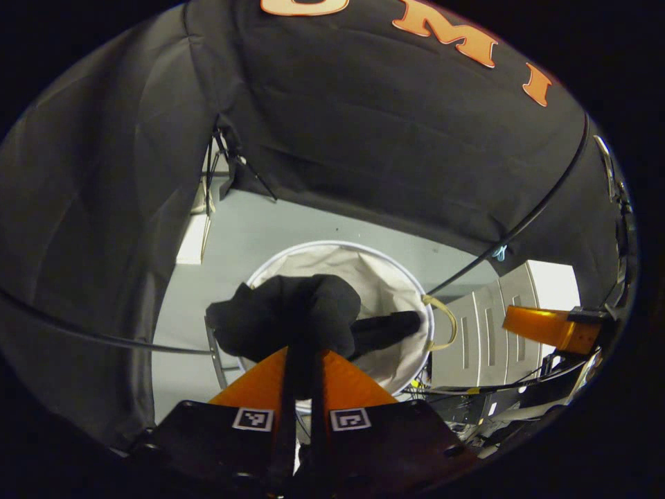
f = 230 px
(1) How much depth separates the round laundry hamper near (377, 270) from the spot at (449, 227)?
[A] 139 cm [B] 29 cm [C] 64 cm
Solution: [C]
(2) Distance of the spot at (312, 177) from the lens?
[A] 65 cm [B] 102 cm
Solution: [B]
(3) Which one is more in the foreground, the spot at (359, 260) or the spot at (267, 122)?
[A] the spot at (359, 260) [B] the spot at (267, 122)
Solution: [A]
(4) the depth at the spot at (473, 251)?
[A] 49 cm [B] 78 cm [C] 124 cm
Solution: [C]
